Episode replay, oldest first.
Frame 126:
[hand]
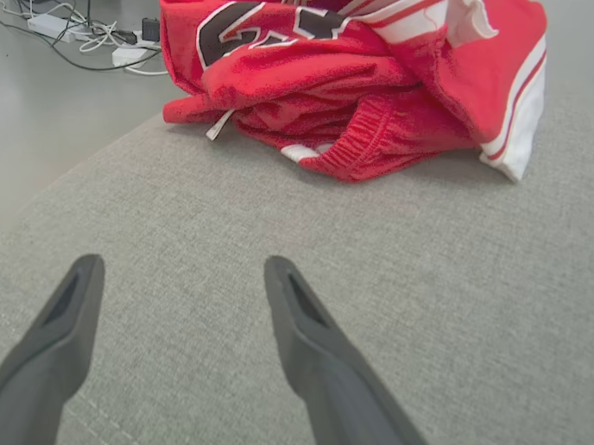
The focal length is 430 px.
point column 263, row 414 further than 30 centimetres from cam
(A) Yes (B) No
(B) No
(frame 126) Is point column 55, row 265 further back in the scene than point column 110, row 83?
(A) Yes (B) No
(B) No
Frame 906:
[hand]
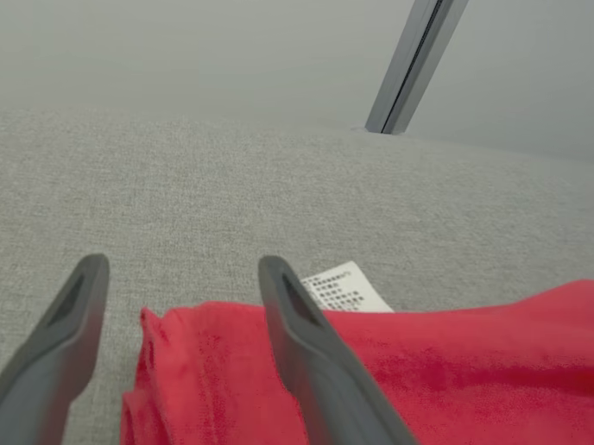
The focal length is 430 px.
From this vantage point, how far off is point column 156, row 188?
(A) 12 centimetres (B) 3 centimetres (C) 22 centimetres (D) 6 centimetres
(C) 22 centimetres
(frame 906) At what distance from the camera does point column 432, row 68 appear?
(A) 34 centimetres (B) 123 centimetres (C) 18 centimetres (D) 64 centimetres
(D) 64 centimetres
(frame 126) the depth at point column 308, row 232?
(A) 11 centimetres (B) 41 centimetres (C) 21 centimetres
(C) 21 centimetres
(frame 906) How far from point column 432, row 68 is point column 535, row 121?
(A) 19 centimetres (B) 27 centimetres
(A) 19 centimetres
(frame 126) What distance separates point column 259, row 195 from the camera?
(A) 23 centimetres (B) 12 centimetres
(A) 23 centimetres
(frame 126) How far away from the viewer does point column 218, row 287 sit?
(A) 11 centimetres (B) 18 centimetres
(B) 18 centimetres
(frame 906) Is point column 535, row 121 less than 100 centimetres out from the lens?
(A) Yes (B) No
(A) Yes
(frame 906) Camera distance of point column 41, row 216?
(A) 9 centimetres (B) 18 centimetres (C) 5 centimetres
(B) 18 centimetres
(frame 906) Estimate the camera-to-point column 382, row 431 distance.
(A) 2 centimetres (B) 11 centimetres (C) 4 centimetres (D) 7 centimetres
(D) 7 centimetres
